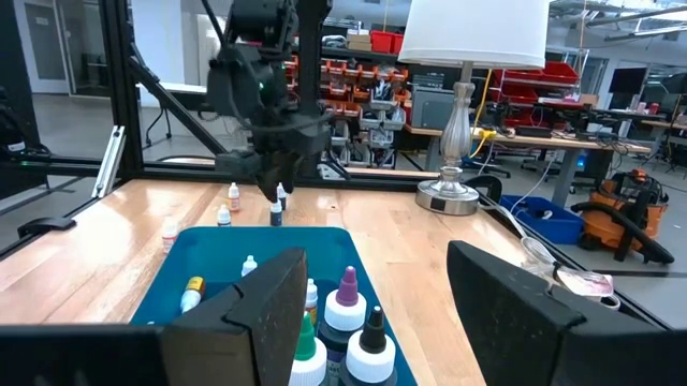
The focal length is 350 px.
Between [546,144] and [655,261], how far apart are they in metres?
1.139

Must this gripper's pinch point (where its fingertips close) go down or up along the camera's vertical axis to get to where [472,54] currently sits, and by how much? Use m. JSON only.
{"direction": "up", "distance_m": 0.239}

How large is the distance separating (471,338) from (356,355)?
0.119 metres

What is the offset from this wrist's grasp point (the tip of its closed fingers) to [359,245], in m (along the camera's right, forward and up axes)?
(0.012, 0.419, -0.059)

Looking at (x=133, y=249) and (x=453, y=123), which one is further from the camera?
(x=453, y=123)

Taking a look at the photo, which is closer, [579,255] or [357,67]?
[357,67]

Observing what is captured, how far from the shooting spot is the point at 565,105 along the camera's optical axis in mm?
2910

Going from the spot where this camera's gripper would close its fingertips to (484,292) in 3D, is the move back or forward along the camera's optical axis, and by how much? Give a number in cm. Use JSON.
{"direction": "back", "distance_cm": 2.7}

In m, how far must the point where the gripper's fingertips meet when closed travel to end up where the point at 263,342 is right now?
0.053

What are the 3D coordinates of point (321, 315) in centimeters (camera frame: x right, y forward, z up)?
(-2.3, 36.5, -12.8)

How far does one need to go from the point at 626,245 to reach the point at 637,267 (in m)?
0.156

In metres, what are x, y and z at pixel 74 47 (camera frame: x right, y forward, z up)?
(-3.485, 4.460, 1.896)

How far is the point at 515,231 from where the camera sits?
0.609 metres

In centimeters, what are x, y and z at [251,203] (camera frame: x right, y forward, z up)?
(-17.2, 65.2, -1.7)

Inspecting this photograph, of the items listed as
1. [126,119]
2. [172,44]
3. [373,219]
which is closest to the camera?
[373,219]

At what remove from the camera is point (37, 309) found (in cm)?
33.8

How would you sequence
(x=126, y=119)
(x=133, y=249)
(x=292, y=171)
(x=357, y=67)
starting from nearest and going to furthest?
1. (x=133, y=249)
2. (x=292, y=171)
3. (x=126, y=119)
4. (x=357, y=67)

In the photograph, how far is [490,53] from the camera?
53.8cm

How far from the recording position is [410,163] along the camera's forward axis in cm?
319.8

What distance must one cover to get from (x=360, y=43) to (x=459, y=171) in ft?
5.404

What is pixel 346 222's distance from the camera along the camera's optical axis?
0.608 m

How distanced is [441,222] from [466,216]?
7.1 cm

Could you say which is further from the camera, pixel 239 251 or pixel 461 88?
pixel 461 88

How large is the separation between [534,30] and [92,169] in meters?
0.876

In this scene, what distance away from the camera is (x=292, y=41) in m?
0.430

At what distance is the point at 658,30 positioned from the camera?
4.196 meters

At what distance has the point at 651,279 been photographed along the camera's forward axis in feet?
7.161
